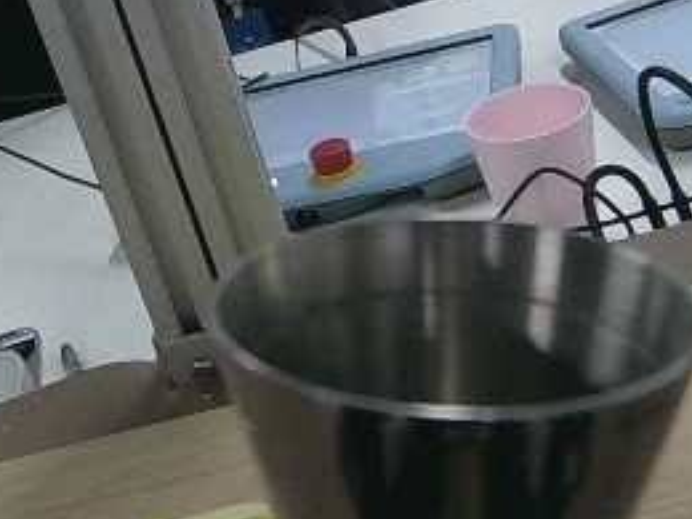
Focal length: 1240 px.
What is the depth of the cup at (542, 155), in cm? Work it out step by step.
Real size ≈ 6.9 cm
Endpoints: (475, 155), (594, 155)
Size in the image = 594 − 475 = 119 px
Distance = focal length × real size / size in the image = 1240 × 6.9 / 119 = 71.9 cm
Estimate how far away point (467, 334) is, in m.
0.14
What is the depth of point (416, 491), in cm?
10.1
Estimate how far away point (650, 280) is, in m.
0.12
